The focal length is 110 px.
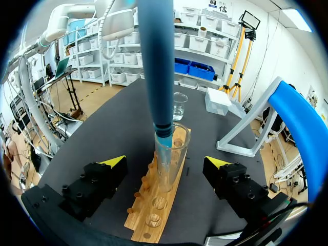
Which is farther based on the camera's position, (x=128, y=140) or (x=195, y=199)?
(x=128, y=140)

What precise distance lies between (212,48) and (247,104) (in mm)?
1578

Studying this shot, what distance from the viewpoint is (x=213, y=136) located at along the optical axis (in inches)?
13.54

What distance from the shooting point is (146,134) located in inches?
12.78

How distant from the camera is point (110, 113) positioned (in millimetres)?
378

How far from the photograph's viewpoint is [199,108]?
46.6cm

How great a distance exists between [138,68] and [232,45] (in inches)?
77.73

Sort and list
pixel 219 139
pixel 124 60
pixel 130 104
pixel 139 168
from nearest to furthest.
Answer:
pixel 139 168, pixel 219 139, pixel 130 104, pixel 124 60

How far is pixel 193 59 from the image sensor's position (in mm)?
1898

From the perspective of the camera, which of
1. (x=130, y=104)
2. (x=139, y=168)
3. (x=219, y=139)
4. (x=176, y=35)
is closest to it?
(x=139, y=168)

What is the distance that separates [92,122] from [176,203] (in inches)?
14.68

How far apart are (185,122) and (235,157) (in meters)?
0.22

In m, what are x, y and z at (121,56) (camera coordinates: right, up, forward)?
(-0.896, 1.267, 1.753)

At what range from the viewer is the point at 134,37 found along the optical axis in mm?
1451

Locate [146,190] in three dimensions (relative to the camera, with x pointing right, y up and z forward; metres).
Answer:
(-0.041, -0.148, 0.189)

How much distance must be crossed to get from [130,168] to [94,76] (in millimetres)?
2981

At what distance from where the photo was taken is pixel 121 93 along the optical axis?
0.51 metres

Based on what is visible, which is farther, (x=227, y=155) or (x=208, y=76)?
(x=208, y=76)

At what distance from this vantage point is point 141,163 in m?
0.25

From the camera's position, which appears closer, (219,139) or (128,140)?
(128,140)

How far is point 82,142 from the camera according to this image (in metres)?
0.26

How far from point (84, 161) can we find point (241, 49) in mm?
2527

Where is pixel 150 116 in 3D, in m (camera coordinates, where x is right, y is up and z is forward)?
(-0.059, 0.013, 0.392)
